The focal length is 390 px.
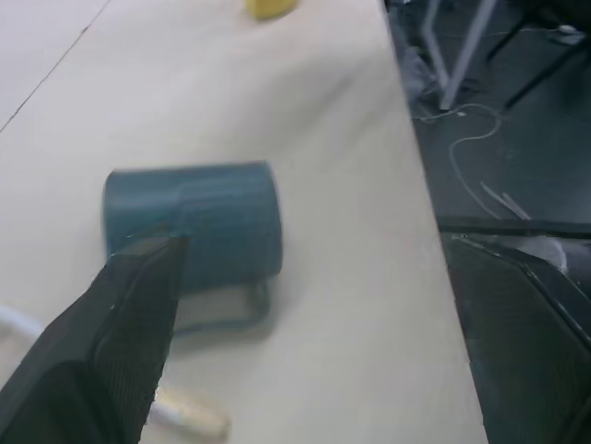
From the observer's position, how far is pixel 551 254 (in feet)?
1.454

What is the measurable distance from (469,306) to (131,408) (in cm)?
7.5

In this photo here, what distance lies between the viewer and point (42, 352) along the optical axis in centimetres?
5.7

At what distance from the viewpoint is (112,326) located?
0.061 m

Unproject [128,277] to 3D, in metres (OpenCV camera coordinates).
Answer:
(-0.030, 0.010, 0.070)

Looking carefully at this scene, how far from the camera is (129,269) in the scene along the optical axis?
0.072m

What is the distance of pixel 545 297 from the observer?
67 millimetres

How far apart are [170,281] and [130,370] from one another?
0.022 metres

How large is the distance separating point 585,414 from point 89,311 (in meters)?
0.079

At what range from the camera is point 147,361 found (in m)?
0.074

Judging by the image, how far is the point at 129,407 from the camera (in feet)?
0.218

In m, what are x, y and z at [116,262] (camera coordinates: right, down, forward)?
(-0.035, 0.008, 0.075)

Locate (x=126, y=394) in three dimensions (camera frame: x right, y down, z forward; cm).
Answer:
(-2.9, 3.0, 6.6)

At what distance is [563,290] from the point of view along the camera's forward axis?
2.68 inches

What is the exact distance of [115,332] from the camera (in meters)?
0.062
